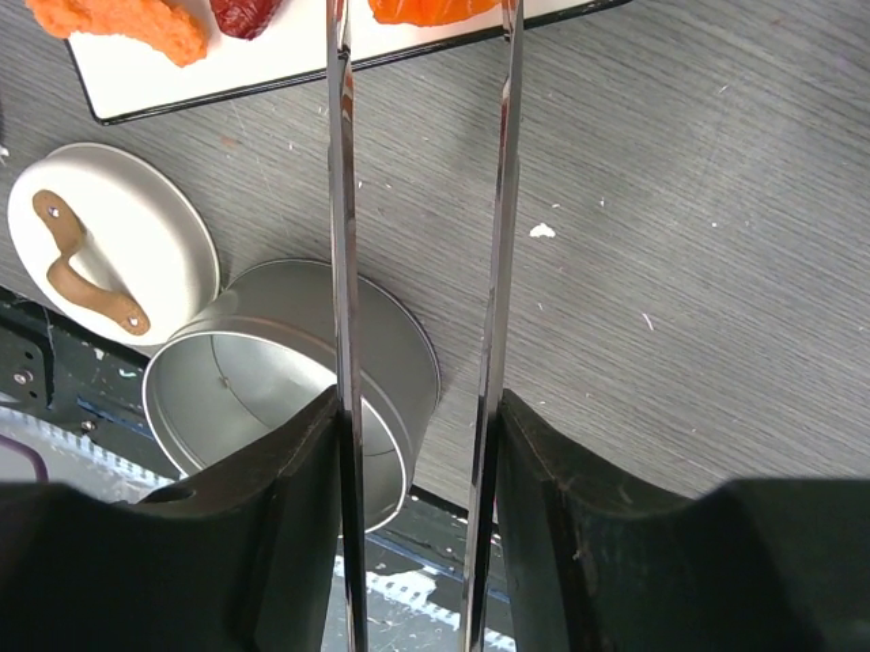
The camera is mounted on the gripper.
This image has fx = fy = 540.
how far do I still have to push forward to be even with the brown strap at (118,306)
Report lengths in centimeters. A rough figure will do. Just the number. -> 10
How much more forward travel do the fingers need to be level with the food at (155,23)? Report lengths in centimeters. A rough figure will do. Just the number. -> 12
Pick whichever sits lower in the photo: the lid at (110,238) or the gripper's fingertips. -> the gripper's fingertips
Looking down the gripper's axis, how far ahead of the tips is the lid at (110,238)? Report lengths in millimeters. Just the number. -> 118
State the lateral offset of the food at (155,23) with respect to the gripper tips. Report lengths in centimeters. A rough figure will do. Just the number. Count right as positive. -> -9
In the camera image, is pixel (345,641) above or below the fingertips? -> below
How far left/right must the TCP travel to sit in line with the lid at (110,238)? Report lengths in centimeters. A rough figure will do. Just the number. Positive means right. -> -15
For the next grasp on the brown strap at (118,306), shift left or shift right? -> left
